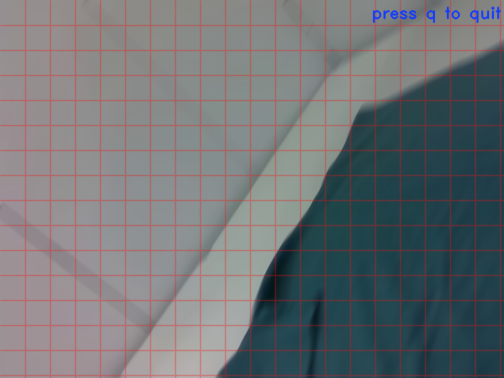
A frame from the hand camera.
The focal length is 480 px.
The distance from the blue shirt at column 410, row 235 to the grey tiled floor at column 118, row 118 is 60 cm.
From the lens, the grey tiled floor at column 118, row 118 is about 88 cm away.
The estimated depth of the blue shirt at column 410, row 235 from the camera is 47 cm.
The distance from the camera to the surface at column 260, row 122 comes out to 105 cm.
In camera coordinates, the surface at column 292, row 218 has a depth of 72 cm.
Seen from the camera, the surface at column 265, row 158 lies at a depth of 105 cm.
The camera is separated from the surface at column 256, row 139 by 104 cm.
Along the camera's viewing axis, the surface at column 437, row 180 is 51 cm out.
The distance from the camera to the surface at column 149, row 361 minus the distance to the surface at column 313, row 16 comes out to -36 cm.
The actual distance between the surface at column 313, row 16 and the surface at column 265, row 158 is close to 35 cm.
